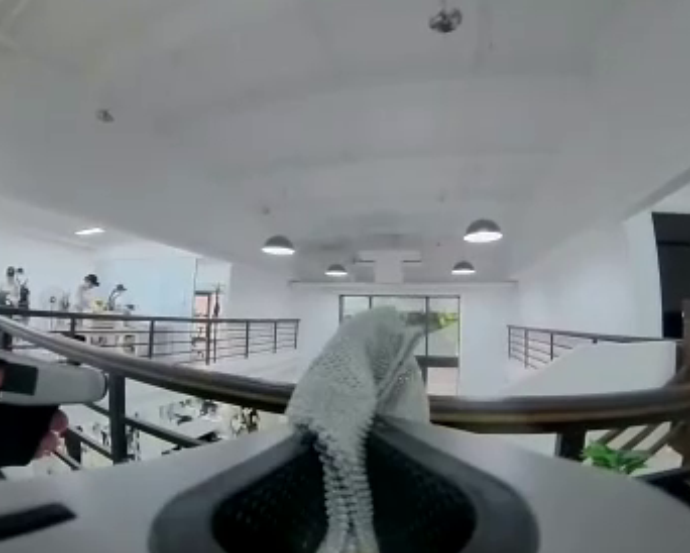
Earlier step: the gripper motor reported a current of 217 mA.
Q1. For this image, determine the depth of point 132,166. In meters, please. Use a full sentence.
A1. The range from the camera to point 132,166 is 2.87 m.

Q2. So how far is the white knitted cloth at 356,378 from point 384,49 (meters)? Use a full sentence.
A2. The distance from the white knitted cloth at 356,378 to point 384,49 is 3.10 m.

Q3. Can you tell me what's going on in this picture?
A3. A pale knitted cloth is held up by a dark gripper in a bright white building, with railings, hanging lamps and a large window beyond.

Q4. Is distance camera to the white knitted cloth at 356,378 smaller than 0.2 m?
A4. Yes.

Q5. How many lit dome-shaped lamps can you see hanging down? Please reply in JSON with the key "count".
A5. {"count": 4}

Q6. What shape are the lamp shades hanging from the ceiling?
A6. They are rounded domes, like upside-down bowls.

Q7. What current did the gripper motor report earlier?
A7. The gripper motor reported 217 mA.

